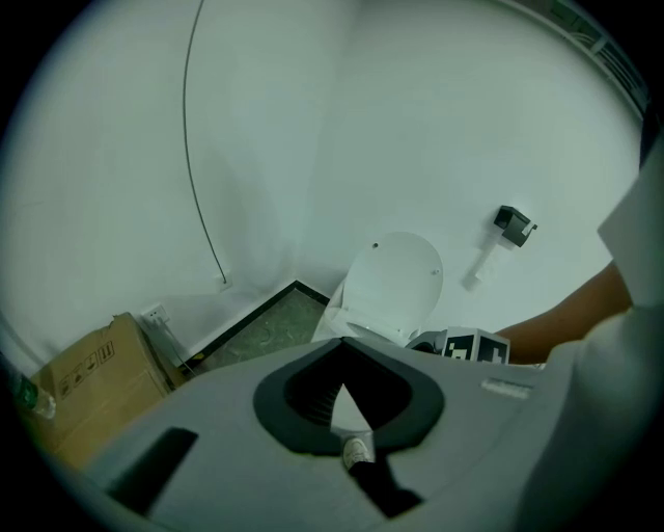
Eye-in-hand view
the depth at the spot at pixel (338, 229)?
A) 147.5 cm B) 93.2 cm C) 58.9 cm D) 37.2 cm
B)
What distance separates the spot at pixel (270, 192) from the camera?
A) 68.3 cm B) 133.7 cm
A)
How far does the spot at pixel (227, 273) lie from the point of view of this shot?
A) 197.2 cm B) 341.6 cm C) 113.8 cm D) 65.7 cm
D)
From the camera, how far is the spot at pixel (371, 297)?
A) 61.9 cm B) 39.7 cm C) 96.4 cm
A)
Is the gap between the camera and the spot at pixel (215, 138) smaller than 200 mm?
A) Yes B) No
B)
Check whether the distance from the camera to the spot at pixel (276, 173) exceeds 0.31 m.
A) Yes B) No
A)
